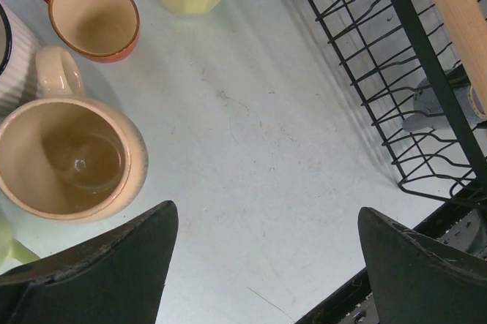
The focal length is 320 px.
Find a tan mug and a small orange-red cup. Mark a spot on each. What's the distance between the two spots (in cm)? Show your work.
Tan mug: pixel (68, 153), depth ~ 28.8 cm
Small orange-red cup: pixel (94, 23), depth ~ 28.6 cm
Difference in the image plane ~ 12.1 cm
Depth difference = 28.8 - 28.6 = 0.2 cm
Total distance = sqrt(difference in the image plane**2 + depth difference**2) = sqrt(12.1**2 + 0.2**2) = 12.1 cm
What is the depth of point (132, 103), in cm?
30.8
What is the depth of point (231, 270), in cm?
34.4
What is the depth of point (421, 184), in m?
0.417
